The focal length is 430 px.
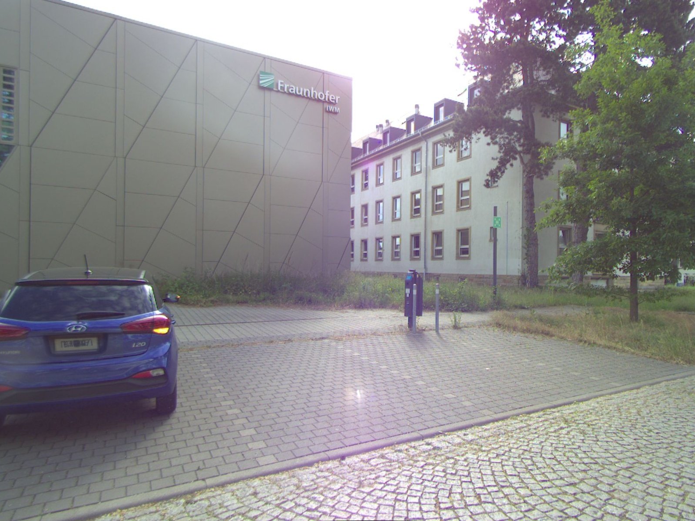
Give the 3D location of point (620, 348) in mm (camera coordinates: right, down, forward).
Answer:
(5328, 1656, 8049)

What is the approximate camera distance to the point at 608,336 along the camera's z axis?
8900mm

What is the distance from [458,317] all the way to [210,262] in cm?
1078

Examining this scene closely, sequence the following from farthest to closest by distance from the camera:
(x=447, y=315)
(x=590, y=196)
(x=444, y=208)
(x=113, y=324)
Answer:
(x=444, y=208), (x=447, y=315), (x=590, y=196), (x=113, y=324)

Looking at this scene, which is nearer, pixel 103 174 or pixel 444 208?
pixel 103 174

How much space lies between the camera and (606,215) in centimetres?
1064

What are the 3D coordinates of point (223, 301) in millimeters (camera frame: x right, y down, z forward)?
(-3959, 1262, 13999)

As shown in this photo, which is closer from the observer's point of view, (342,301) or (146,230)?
(342,301)

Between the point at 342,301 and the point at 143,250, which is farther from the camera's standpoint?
the point at 143,250

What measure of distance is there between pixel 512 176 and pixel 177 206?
64.3ft

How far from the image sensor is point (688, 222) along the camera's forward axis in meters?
10.9

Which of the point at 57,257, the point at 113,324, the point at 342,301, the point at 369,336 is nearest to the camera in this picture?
the point at 113,324

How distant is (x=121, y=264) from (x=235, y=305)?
589cm

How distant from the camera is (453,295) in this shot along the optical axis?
48.2 feet

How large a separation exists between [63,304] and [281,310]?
27.3 ft

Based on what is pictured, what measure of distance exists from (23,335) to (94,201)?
13.9 m

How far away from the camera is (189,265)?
15664 mm

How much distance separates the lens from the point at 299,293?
14738mm

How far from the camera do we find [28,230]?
49.5ft

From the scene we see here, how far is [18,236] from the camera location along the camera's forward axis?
14940mm

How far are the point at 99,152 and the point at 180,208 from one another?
320 centimetres

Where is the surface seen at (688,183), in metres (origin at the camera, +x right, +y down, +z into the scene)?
(7.66, -1.67, 9.19)

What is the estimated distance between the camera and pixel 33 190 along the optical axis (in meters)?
15.1
